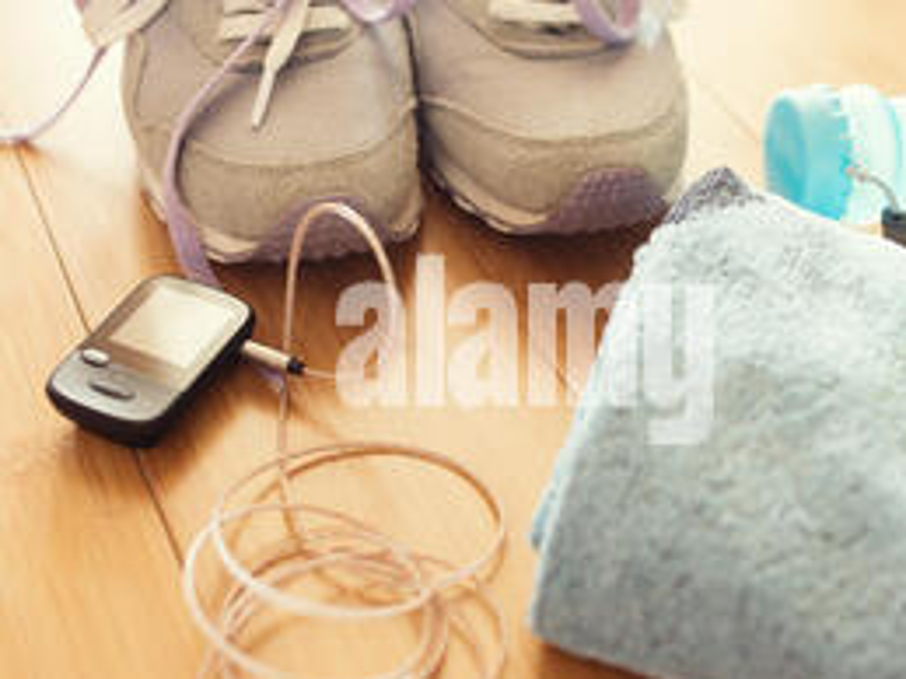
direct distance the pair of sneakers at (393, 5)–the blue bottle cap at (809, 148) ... 5.7 inches
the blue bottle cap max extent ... 1.6 inches
